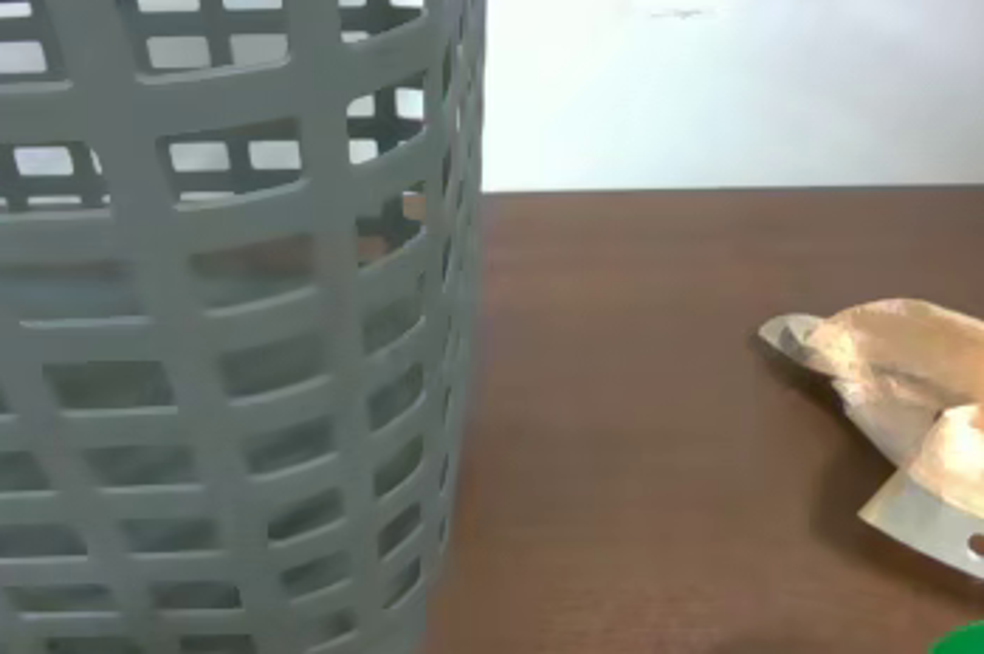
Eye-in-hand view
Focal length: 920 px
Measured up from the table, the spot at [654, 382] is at zero millimetres.
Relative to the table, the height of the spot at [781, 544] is zero millimetres.
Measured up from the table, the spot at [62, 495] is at one hundred eleven millimetres.
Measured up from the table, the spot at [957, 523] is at forty-two millimetres.
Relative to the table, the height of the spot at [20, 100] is two hundred one millimetres.
